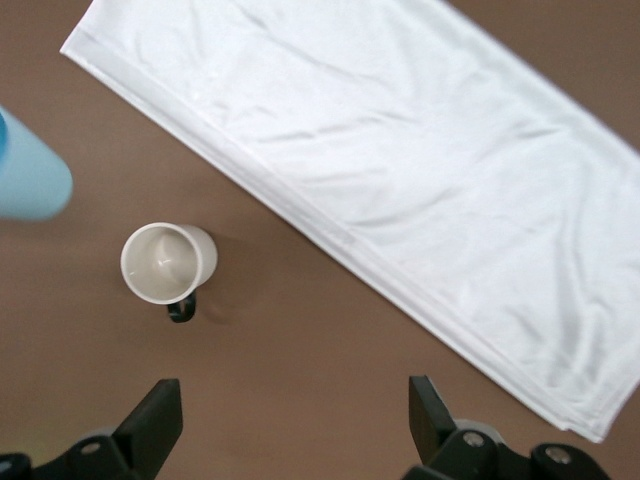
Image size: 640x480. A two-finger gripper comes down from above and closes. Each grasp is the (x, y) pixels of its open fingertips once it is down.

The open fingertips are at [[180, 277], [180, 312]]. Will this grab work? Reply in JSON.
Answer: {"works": true}

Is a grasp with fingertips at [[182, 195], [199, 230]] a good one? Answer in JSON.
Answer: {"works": false, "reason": "finger_hits_object"}

